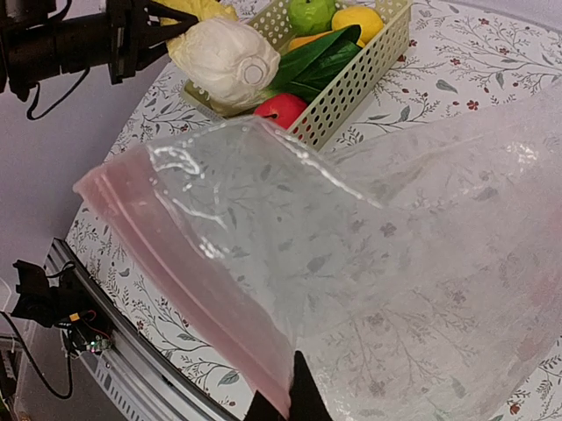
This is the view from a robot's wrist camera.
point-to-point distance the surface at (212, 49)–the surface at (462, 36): 377 mm
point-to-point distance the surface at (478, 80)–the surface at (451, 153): 131 mm
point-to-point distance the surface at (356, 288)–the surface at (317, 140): 176 mm
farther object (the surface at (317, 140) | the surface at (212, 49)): The surface at (317, 140)
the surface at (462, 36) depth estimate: 349 mm
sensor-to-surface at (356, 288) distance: 295 mm
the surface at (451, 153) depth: 305 mm
